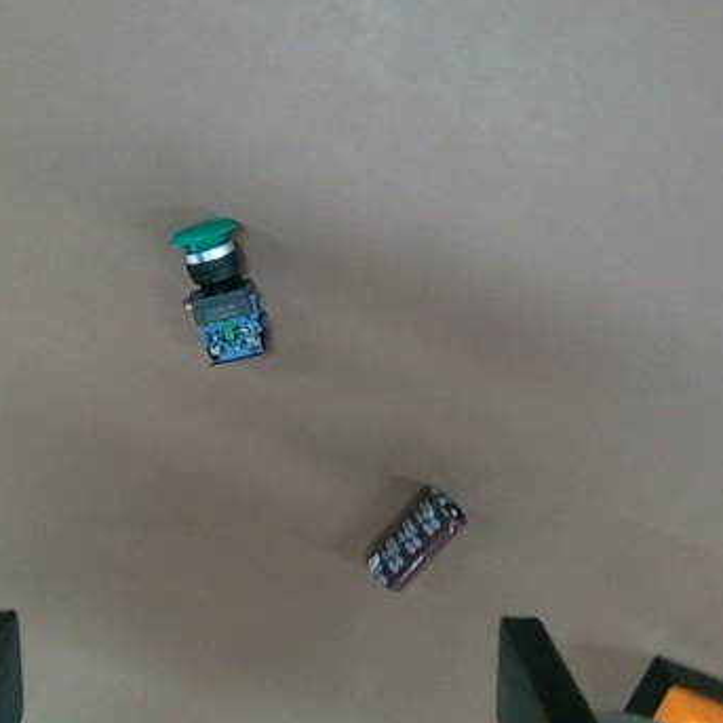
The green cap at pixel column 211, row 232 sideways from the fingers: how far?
Left by 4.6 centimeters.

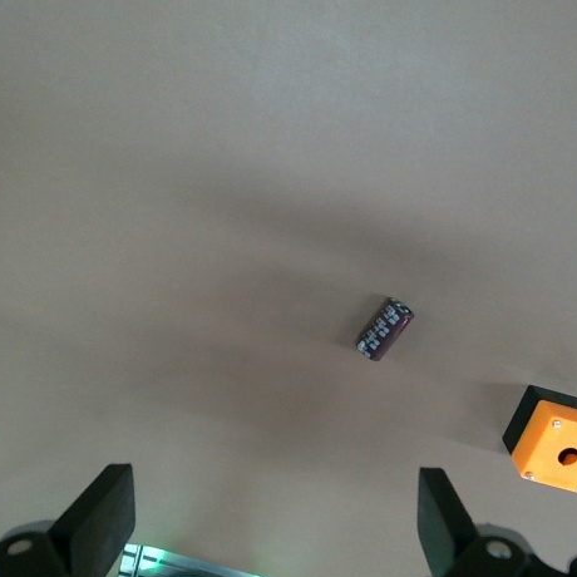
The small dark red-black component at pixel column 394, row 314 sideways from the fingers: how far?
Right by 9.4 centimeters.

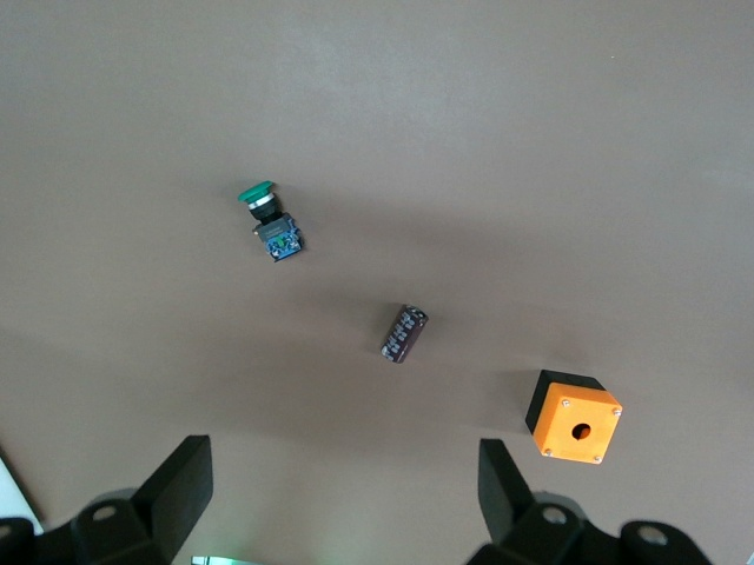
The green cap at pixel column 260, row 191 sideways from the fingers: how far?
Left by 10.5 centimeters.

